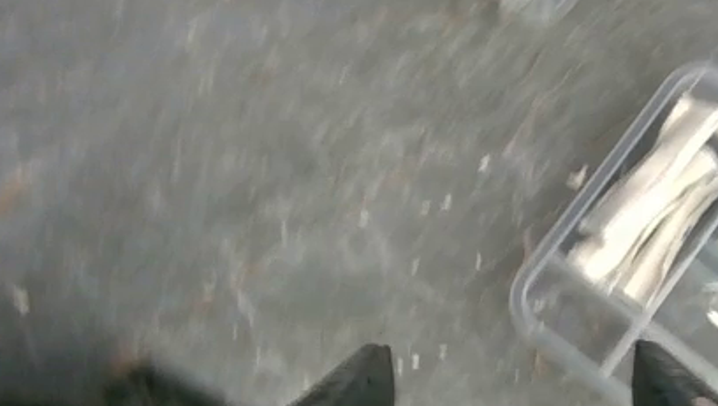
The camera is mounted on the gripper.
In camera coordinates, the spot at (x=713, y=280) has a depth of 338 millimeters.
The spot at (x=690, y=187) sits 339 millimeters from the camera.
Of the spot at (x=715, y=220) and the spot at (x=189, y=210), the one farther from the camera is the spot at (x=189, y=210).
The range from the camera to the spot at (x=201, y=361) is 369 millimeters.
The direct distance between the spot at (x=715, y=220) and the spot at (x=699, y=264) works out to 23 millimeters.
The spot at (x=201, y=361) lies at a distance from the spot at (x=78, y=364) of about 56 millimeters.
